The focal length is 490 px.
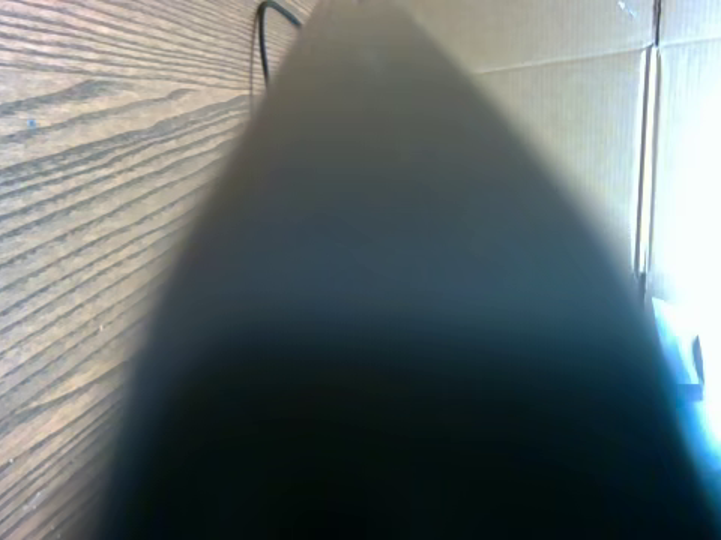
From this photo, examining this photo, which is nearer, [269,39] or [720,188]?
[269,39]

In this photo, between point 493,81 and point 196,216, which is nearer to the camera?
point 196,216

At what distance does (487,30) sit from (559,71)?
13.9 centimetres

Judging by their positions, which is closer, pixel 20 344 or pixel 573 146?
pixel 20 344

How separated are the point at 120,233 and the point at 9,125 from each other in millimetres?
67

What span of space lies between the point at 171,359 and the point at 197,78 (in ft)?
0.579

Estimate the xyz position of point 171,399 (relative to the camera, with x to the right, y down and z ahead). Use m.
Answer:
(-0.081, 0.056, 0.204)

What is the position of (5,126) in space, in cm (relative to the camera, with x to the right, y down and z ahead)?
(-12.8, -5.2, 16.4)

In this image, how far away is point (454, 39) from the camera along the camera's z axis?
86.8cm

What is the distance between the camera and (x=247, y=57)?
360 millimetres

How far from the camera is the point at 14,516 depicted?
16.2cm

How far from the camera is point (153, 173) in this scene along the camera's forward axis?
9.72 inches

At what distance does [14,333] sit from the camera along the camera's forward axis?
0.164 m

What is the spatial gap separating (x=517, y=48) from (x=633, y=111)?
217 millimetres

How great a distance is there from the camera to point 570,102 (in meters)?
0.858

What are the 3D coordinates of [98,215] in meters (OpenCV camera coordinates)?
(-0.117, -0.024, 0.207)

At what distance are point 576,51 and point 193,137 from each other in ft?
2.518

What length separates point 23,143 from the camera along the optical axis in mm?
171

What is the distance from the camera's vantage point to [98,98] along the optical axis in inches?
8.23

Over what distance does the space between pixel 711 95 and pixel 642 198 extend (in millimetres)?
181

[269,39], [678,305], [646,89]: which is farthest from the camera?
[678,305]

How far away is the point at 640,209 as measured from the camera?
2.909ft

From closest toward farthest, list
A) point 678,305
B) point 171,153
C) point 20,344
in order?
point 20,344
point 171,153
point 678,305
